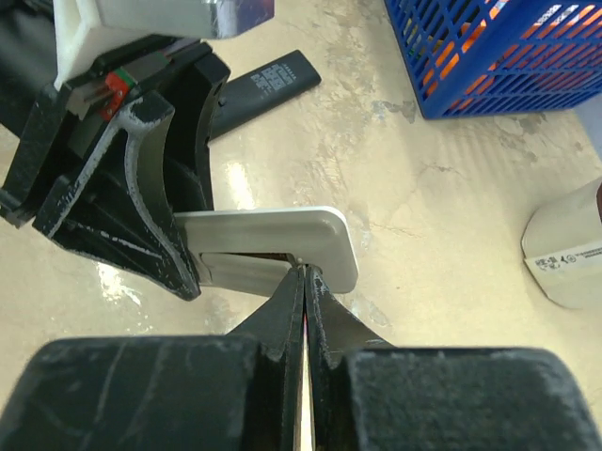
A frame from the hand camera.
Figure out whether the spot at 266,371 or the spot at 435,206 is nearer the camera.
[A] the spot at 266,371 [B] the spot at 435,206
A
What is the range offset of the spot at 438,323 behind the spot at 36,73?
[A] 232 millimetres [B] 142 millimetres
A
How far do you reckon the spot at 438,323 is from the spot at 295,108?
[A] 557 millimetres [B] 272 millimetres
B
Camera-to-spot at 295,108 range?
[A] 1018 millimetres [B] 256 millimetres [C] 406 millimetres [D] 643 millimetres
C
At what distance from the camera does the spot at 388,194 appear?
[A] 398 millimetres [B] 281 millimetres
A
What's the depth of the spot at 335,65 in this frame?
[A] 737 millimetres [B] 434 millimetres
B
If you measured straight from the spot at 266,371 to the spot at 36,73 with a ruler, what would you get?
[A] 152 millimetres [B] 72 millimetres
A
